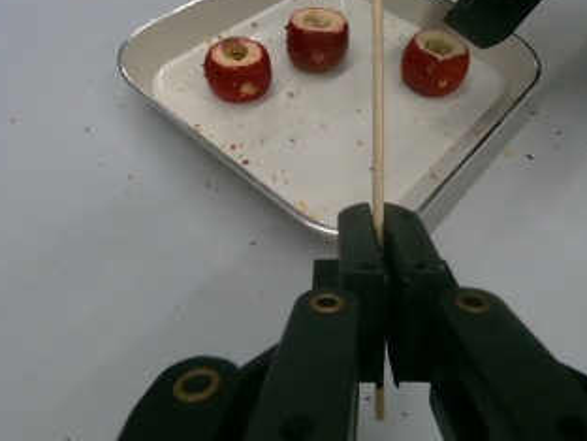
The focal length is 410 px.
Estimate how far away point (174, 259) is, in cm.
14.4
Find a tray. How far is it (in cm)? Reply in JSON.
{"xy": [290, 138], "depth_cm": 17.4}
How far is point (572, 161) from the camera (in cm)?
18.2
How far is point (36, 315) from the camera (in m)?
0.130
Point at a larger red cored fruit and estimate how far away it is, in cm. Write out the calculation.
Position in the image: (318, 23)
Edge pixels: (286, 40), (347, 40)
Size in pixels = 347 − 286 = 61 px
Real size ≈ 2.7 cm
Depth = focal length × real size / size in pixels = 410 × 2.7 / 61 = 18.1 cm
